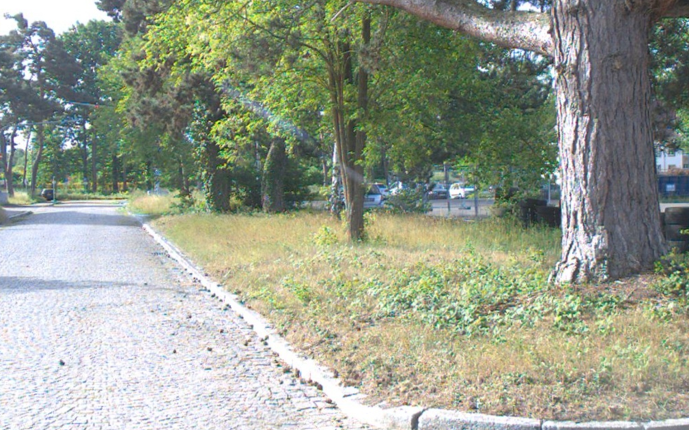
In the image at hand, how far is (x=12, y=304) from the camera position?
14597 mm

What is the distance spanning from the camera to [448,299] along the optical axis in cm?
1133

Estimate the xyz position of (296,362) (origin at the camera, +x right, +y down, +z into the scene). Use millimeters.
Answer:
(-428, 1243, 9774)

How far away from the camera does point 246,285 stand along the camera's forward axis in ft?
51.8

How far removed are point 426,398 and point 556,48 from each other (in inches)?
182

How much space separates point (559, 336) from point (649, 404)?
1.47 m

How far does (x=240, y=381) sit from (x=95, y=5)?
2997 centimetres

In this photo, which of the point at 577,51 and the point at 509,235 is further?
the point at 509,235

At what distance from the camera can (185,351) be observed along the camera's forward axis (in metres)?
10.5

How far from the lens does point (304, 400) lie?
313 inches

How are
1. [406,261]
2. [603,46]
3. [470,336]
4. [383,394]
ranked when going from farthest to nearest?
[406,261] → [603,46] → [470,336] → [383,394]

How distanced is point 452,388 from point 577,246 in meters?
3.59

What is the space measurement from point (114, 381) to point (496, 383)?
3.24 metres

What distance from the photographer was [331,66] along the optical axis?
2167 centimetres

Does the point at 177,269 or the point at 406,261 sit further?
the point at 177,269

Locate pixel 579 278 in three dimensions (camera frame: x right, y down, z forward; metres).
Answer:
(2.19, 0.56, 10.29)

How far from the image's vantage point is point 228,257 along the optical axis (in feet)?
65.3

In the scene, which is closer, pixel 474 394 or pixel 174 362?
pixel 474 394

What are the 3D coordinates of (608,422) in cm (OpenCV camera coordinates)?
(157, 118, 658)

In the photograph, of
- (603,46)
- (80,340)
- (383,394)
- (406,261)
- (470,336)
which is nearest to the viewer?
(383,394)

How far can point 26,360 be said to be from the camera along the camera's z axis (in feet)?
32.7

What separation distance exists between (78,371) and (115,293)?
702 cm

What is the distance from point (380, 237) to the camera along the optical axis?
22.0 metres
